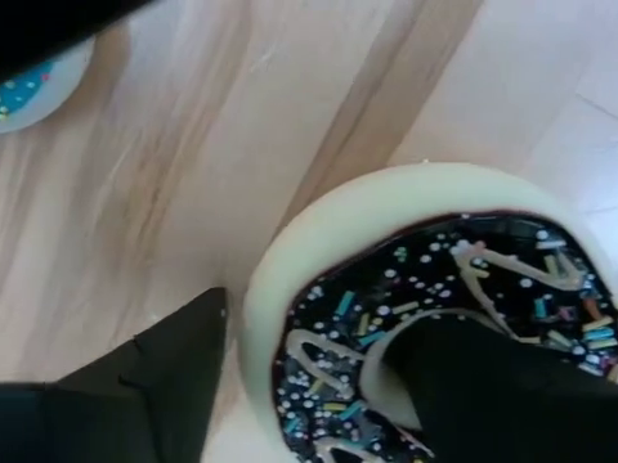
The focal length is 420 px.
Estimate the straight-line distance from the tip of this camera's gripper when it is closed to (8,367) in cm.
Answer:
9.0

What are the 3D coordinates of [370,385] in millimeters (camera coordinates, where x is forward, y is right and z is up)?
(87, 13, -32)

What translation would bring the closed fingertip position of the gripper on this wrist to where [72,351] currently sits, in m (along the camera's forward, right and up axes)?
(0.003, -0.068, -0.014)

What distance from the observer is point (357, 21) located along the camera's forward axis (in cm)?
8.6

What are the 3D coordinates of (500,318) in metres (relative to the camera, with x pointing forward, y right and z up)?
(0.081, 0.036, -0.016)

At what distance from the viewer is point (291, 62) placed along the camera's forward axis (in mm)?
88

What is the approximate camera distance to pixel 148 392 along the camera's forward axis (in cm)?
5.6

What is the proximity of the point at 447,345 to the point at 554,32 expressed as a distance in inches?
2.65

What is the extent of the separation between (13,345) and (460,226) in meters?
0.120

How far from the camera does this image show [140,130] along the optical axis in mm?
91

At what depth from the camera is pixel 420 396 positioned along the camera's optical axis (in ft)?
0.299

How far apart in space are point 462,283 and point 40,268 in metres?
0.100

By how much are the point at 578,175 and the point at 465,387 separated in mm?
60

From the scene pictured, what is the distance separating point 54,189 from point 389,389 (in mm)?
89

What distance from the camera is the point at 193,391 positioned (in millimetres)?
75

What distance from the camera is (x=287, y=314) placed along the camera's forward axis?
0.265 ft

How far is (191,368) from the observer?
74 millimetres

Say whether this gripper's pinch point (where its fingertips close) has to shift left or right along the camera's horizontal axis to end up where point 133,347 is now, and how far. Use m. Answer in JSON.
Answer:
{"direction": "left", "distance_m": 0.031}

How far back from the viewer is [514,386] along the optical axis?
0.205ft

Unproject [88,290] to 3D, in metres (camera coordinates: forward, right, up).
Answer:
(0.105, -0.058, -0.015)

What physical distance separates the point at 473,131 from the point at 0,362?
14.0 centimetres

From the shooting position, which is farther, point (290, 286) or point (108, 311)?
point (108, 311)

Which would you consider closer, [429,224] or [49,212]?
[429,224]

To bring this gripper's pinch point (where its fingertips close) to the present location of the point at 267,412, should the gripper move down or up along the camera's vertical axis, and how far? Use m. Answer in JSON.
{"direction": "down", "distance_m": 0.020}
